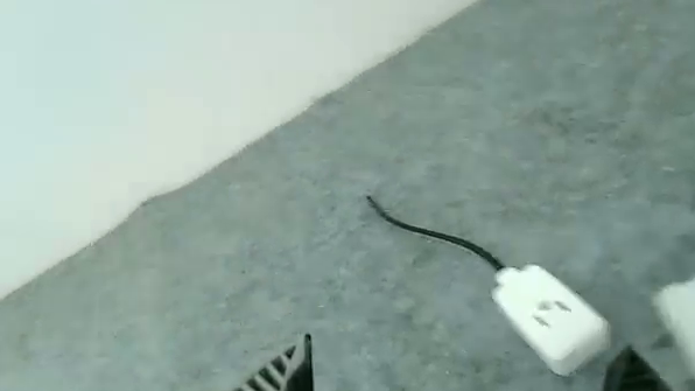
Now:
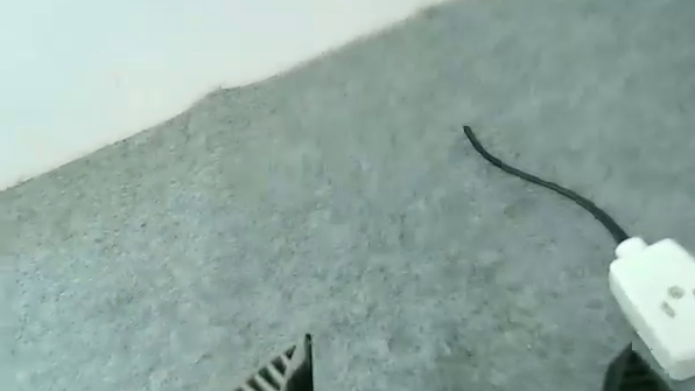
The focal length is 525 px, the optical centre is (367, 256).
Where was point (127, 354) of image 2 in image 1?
out of view
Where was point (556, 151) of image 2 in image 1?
[444, 205]
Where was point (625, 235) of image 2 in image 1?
[500, 265]
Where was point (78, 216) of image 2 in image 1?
[35, 338]
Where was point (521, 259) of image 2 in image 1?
[431, 301]
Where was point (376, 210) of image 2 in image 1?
[307, 282]
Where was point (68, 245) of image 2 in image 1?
[30, 366]
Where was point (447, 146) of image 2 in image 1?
[356, 215]
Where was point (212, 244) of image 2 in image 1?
[167, 340]
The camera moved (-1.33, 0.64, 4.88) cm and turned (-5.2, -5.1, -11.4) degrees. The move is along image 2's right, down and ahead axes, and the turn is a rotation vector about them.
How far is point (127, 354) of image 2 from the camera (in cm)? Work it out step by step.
Same point in image 1: out of view, so can't triangulate
Depth ≈ 29.6 cm
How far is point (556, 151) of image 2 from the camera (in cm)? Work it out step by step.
Same point in image 1: (444, 205)
Lens distortion: small
With the camera's turn undone = (444, 205) rotated by (5.2, 5.1, 11.4) degrees = (507, 177)
Parallax in x = 507 − 556 = -49 px
Pixels from centre = 507 − 367 = 140 px
Depth = (focal length × move right − pixels from centre × move ahead) / parallax = (525 × (-1.33) − 140 × 4.88) / (-49) = (-698.25 − 683.2) / (-49) = -1381.45 / (-49) = 28.2 cm
